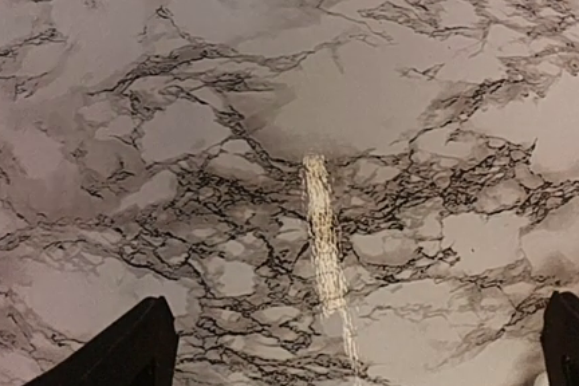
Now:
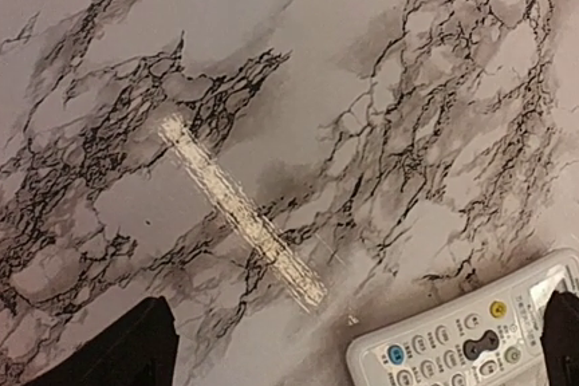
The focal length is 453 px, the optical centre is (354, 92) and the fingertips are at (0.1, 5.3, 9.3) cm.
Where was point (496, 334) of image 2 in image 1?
out of view
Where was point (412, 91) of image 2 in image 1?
out of view
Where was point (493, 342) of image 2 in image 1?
out of view
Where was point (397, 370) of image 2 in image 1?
out of view
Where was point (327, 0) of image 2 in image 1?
out of view
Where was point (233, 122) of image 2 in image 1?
[547, 215]
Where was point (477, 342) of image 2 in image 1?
out of view
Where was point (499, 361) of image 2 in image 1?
out of view
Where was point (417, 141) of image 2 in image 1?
out of view
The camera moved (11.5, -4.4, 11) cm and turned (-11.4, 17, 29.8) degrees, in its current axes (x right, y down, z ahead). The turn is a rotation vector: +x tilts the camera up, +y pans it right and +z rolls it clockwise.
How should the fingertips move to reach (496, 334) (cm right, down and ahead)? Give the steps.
In image 1: out of view, so can't triangulate
Depth ≈ 18.1 cm
Right of the camera ≈ 6.5 cm
Down from the camera ≈ 11.1 cm
From the fingertips = (right, down, depth) - fingertips = (6.5, 11.1, 18.1) - (0.1, 5.3, 9.3) = (6.4, 5.8, 8.8) cm
Between the fingers? no
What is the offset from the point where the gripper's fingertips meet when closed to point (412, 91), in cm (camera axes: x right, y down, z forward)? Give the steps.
In image 1: out of view, so can't triangulate
Depth ≈ 24.6 cm
Right of the camera = (x - centre x) · depth / focal length = (412 - 354) · 24.6 / 453 = 3.1 cm
Down from the camera = (y - centre y) · depth / focal length = (91 - 92) · 24.6 / 453 = -0.1 cm
From the fingertips = (right, down, depth) - fingertips = (3.1, -0.1, 24.6) - (0.1, 5.3, 9.3) = (3.0, -5.4, 15.3) cm
Between the fingers? no
